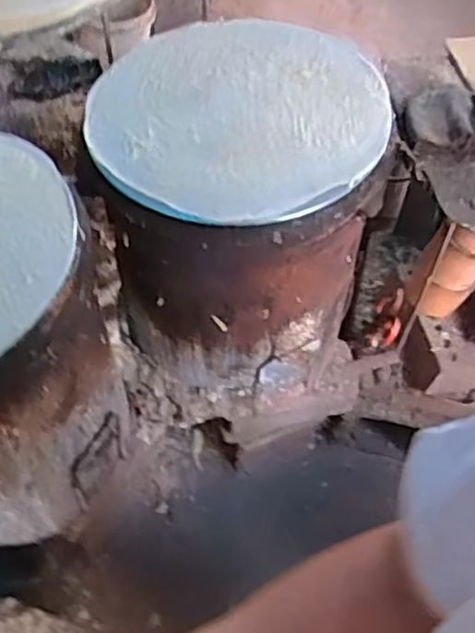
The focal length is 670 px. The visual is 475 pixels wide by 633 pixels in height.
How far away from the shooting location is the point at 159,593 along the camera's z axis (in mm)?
1349

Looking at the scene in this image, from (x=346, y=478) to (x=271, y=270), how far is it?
798 mm

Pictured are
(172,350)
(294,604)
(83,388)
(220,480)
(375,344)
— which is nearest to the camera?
(294,604)

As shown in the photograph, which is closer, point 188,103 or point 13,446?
point 13,446

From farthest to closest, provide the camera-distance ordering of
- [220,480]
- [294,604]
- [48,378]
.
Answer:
[220,480] > [48,378] > [294,604]

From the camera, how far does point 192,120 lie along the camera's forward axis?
32.95 inches

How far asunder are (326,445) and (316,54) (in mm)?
829

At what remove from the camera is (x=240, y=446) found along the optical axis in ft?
4.28

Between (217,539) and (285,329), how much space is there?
0.66 m

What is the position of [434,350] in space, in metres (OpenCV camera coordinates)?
(0.342, 0.061, 1.219)

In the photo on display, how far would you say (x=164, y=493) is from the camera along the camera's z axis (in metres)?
1.40

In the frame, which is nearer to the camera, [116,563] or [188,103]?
[188,103]

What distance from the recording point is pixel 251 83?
0.88 metres

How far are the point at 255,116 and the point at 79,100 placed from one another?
1.507 feet

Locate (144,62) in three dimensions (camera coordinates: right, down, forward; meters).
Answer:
(-0.130, -0.347, 0.919)

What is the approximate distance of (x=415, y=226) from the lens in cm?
144.7

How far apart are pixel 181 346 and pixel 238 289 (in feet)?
0.61

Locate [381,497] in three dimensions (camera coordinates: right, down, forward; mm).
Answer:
(310, 398, 1502)

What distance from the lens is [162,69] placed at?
906 millimetres

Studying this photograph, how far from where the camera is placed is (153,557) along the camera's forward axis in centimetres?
137.3

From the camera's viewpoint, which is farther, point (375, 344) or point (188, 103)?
point (375, 344)

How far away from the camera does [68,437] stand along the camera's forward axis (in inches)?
33.15

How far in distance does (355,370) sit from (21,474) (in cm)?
63.2
